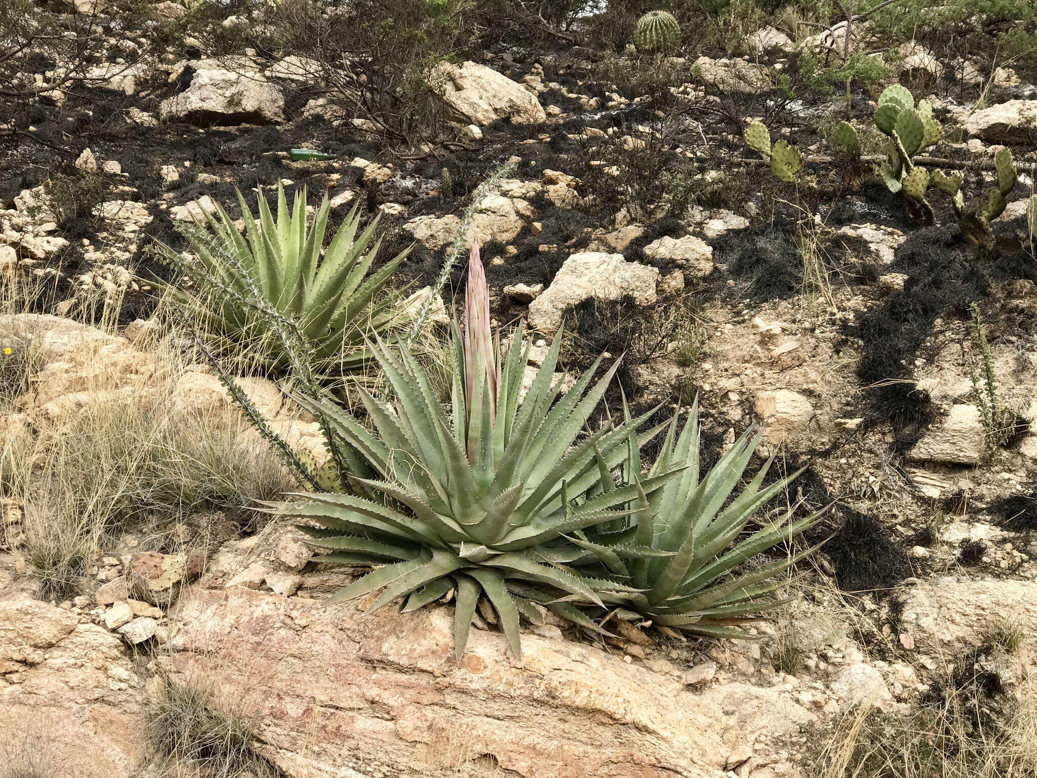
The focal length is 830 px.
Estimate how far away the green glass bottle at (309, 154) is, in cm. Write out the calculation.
Edge pixels: (289, 154), (334, 155)
Physical size ~ 43.7 cm
Size in pixels = sqrt((334 - 289)**2 + (155 - 154)**2) = 45 px
Depth = focal length * physical size / size in pixels = 830 * 43.7 / 45 = 806.0 cm
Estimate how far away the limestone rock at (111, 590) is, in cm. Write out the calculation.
Edge pixels: (94, 595), (128, 588)
Physical size ~ 12.1 cm
Size in pixels = sqrt((128 - 94)**2 + (595 - 588)**2) = 35 px
Depth = focal length * physical size / size in pixels = 830 * 12.1 / 35 = 286.9 cm
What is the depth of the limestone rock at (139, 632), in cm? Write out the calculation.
Edge pixels: (125, 639), (155, 620)
Physical size ~ 12.0 cm
Size in pixels = sqrt((155 - 125)**2 + (639 - 620)**2) = 36 px
Depth = focal length * physical size / size in pixels = 830 * 12.0 / 36 = 276.7 cm
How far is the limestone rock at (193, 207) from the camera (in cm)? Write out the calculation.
Edge pixels: (172, 218), (213, 202)
Physical size ~ 36.5 cm
Size in pixels = sqrt((213 - 172)**2 + (218 - 202)**2) = 44 px
Depth = focal length * physical size / size in pixels = 830 * 36.5 / 44 = 688.5 cm
